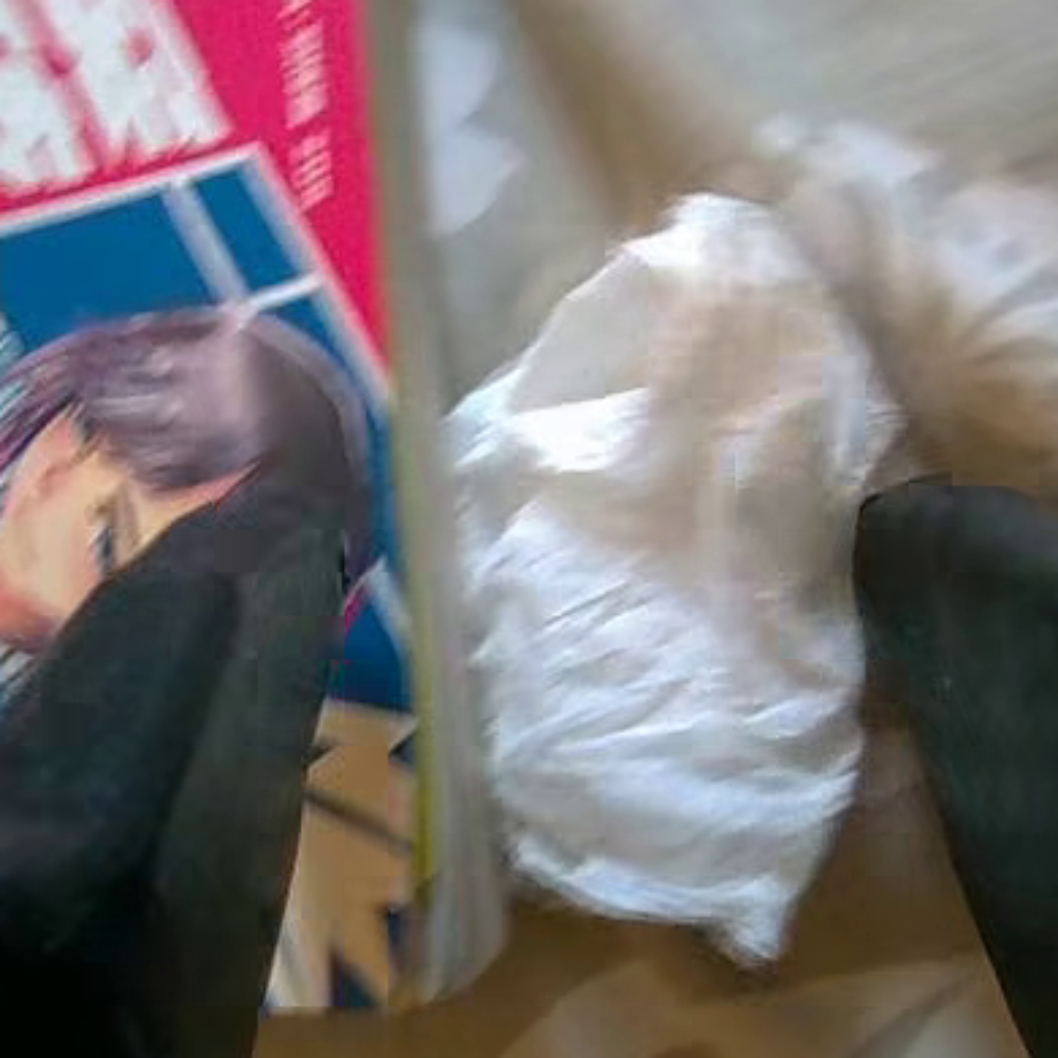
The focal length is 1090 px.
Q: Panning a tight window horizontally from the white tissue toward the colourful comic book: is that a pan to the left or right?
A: left
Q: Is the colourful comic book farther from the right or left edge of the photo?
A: right
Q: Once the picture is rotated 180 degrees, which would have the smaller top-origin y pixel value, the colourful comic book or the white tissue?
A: the white tissue
